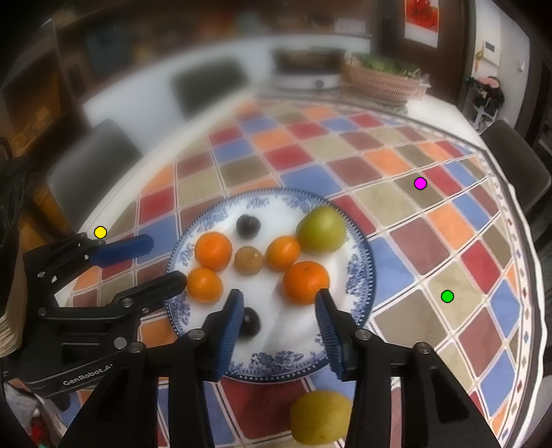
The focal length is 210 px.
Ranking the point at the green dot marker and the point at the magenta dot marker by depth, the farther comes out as the point at the magenta dot marker.
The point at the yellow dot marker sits 28 cm from the camera.
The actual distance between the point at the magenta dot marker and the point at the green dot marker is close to 19 cm.
